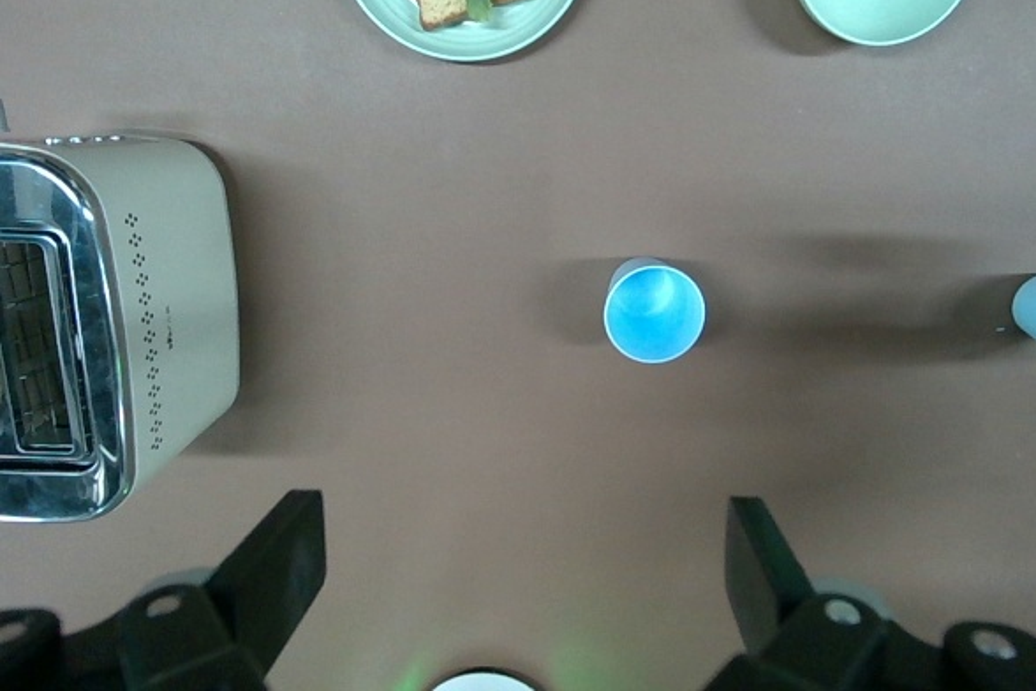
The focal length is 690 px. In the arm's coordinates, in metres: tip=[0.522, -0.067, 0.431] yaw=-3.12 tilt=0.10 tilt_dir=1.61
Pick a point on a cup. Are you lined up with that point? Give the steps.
Cup: pixel (656, 307)
Spot straight below the gripper: (556, 250)
Offset right in the image ≈ 0.084 m
Offset up in the image ≈ -0.048 m
Image right, in the arm's axes = (cos(yaw), sin(yaw)) = (cos(-3.12), sin(-3.12)) = (-1.000, -0.022)
Image up, in the arm's axes = (-sin(yaw), cos(yaw)) = (0.022, -1.000)
Move = offset right · image right + offset up · image up = 0.084 · (-1.000, -0.022) + (-0.048) · (0.022, -1.000) = (-0.085, 0.046) m
Goal = tip + move = (0.522, -0.067) + (-0.085, 0.046) = (0.437, -0.021) m
Distance to move = √((-0.085)² + 0.046²) = 0.097 m
Lined up (within 0.02 m)? 0.097 ≥ 0.02, so no
